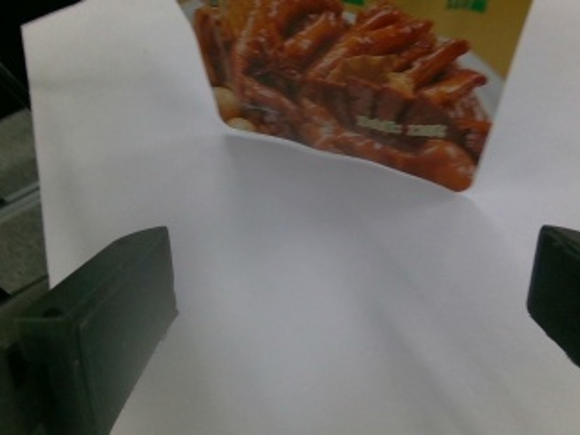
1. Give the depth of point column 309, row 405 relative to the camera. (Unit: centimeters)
It's about 16.5 centimeters away.
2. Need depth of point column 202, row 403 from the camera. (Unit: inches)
6.9 inches.
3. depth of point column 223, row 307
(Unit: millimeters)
I'd estimate 198 millimeters.
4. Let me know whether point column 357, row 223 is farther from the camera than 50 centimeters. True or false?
false
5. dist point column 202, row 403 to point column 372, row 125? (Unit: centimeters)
Just about 15.6 centimeters.
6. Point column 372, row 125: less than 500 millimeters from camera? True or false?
true
